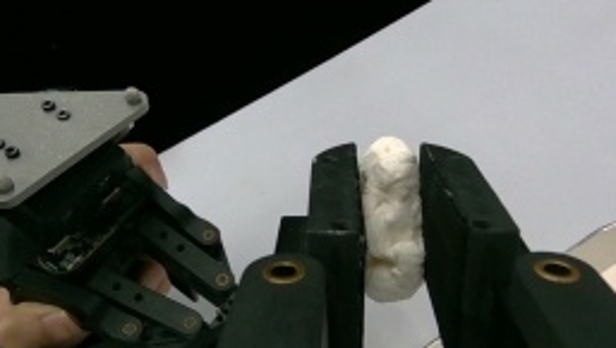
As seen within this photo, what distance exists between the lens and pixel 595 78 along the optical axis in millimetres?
327

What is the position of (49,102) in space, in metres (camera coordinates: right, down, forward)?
(-0.091, -0.025, 0.188)

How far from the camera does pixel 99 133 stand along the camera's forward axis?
188 millimetres

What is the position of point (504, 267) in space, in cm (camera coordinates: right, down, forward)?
(2.8, 1.3, 7.3)

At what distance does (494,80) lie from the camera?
0.372 meters

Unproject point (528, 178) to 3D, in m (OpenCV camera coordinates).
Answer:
(0.127, 0.003, 0.292)

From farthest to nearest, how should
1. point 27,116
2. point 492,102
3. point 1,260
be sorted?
1. point 492,102
2. point 1,260
3. point 27,116

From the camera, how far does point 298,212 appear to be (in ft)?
1.171

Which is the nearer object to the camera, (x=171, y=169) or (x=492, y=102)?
(x=492, y=102)

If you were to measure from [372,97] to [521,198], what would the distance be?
0.573 feet

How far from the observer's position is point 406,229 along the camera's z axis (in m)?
0.095

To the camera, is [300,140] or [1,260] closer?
[1,260]

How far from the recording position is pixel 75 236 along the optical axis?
0.694 ft

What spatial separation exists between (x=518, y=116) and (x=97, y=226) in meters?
0.258

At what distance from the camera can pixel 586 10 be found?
385mm

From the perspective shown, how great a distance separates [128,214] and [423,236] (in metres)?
0.157

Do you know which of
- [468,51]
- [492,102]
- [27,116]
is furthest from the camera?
[468,51]

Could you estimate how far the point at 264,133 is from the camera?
46.0cm

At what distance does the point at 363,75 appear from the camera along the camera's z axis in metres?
0.460

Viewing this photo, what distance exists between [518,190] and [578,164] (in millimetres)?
36

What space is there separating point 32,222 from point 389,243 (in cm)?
15.0

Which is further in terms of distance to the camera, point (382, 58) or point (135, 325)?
point (382, 58)

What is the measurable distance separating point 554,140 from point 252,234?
0.205 meters
